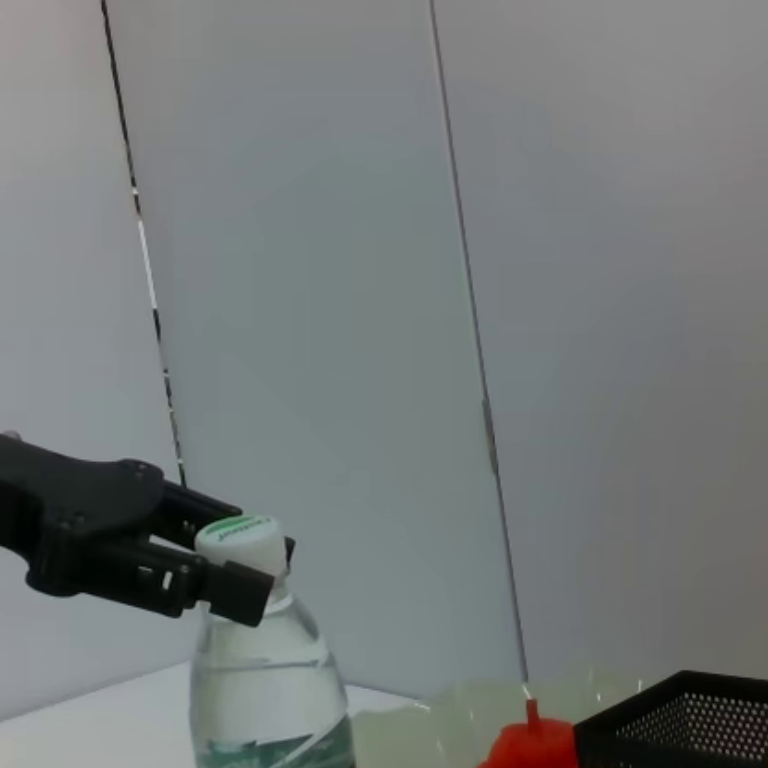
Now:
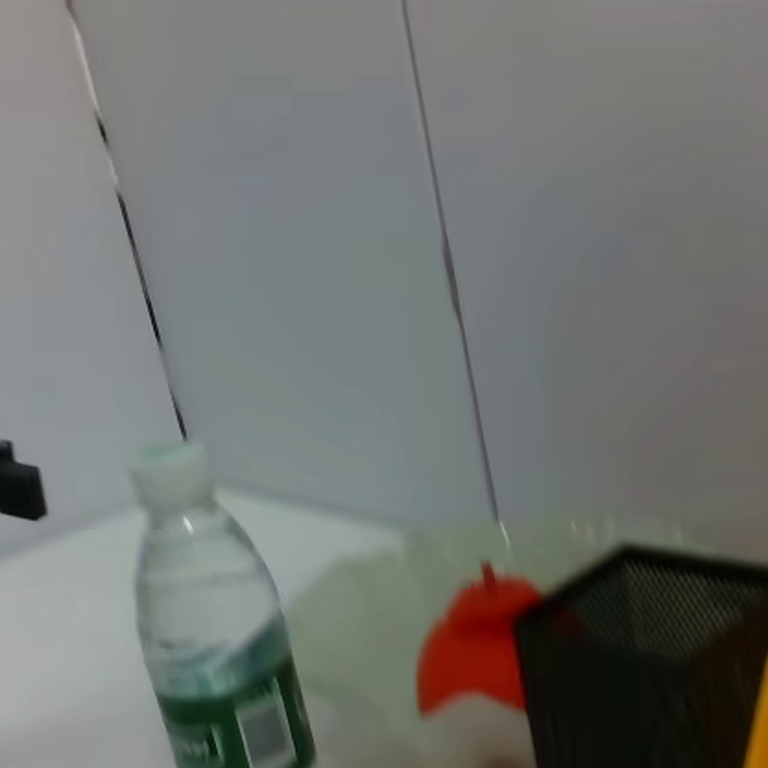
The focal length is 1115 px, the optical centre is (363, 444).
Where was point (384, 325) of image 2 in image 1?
[421, 486]
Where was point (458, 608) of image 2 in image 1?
[501, 743]
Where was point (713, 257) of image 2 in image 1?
[756, 413]
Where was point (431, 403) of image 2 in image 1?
[463, 564]
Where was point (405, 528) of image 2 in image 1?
[428, 699]
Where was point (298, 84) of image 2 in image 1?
[351, 258]
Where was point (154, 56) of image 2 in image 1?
[213, 236]
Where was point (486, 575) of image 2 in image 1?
[530, 713]
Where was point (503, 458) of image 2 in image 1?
[536, 621]
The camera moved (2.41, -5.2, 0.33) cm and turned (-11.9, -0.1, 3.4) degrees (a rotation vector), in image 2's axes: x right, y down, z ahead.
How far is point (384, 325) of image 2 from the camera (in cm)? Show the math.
Match in image 1: (421, 486)
Lens distortion: small
Corrected for the turn = (421, 486) rotated by (11.9, 0.1, -3.4) degrees = (419, 249)
Disparity in y = 249 - 325 = -76 px
Pixels from centre = 249 - 444 = -195 px
Depth = (focal length · move down - pixels from centre · move ahead) / disparity = (1115 · (-5.2) - (-195) · 0.33) / (-76) = (-5798 - (-64.35)) / (-76) = -5733.65 / (-76) = 75.4 cm
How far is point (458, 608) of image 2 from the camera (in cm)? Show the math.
Match in image 1: (501, 743)
Lens distortion: small
Corrected for the turn = (501, 743) rotated by (11.9, 0.1, -3.4) degrees = (509, 496)
Disparity in y = 496 - 608 = -112 px
Pixels from centre = 496 - 444 = 52 px
Depth = (focal length · move down - pixels from centre · move ahead) / disparity = (1115 · (-5.2) - 52 · 0.33) / (-112) = (-5798 - 17.16) / (-112) = -5815.16 / (-112) = 51.9 cm
